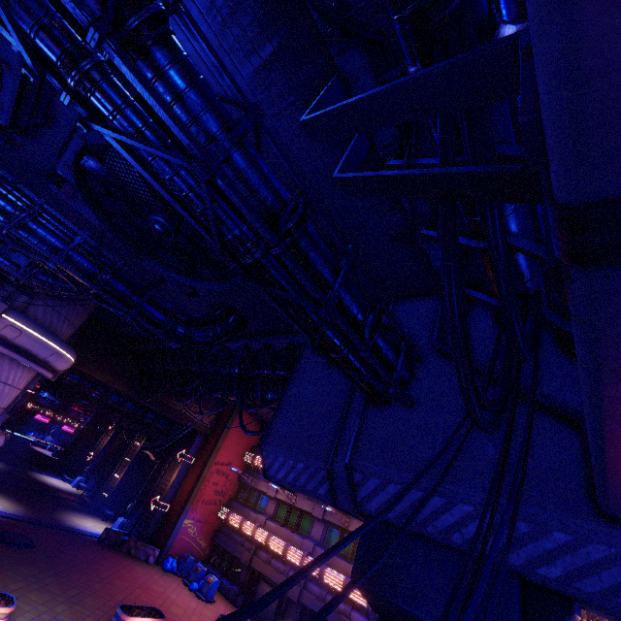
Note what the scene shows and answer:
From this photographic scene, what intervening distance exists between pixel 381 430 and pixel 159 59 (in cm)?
693

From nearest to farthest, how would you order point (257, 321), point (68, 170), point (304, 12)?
point (304, 12), point (68, 170), point (257, 321)

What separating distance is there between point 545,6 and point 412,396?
21.8ft

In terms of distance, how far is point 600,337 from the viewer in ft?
5.69

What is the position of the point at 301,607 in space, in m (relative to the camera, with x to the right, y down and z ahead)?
(-0.58, 18.75, 19.58)

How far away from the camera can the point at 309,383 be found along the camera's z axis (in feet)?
35.5

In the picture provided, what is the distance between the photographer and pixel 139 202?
7.88 meters

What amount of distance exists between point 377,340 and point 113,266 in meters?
9.26

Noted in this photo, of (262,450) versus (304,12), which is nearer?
(304,12)

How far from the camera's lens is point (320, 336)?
5.28m

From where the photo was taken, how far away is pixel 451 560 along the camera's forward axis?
5395mm

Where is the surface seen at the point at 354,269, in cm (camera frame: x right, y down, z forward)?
(77, -72, 542)

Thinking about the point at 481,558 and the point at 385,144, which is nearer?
the point at 481,558

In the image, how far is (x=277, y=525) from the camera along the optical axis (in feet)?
77.9

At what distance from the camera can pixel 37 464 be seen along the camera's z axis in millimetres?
37188

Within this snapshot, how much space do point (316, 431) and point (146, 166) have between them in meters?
8.09

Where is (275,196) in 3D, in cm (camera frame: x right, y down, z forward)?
(-48, -155, 422)

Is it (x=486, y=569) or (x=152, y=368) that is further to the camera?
(x=152, y=368)

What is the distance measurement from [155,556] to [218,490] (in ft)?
19.6

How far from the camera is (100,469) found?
36.1m

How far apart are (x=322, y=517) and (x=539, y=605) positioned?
20070mm

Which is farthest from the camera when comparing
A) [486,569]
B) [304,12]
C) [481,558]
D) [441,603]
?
[441,603]

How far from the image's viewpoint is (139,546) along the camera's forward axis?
74.7 feet
